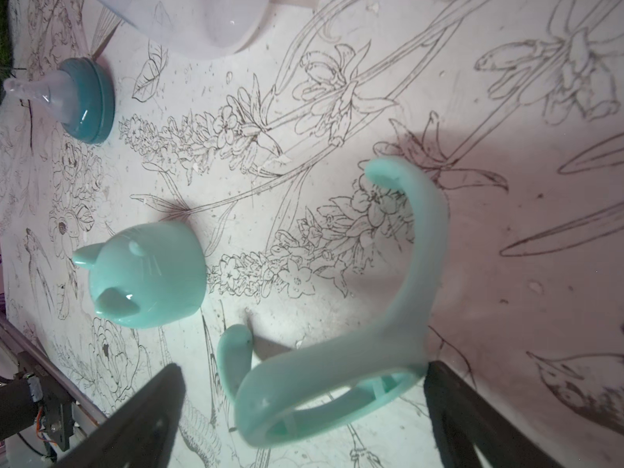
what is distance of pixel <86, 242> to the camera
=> around 27.7 centimeters
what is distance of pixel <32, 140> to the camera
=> around 34.0 centimeters
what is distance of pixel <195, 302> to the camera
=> around 18.0 centimeters
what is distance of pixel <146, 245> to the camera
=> around 15.7 centimeters
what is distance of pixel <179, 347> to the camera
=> around 20.2 centimeters
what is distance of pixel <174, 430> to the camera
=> around 9.0 centimeters
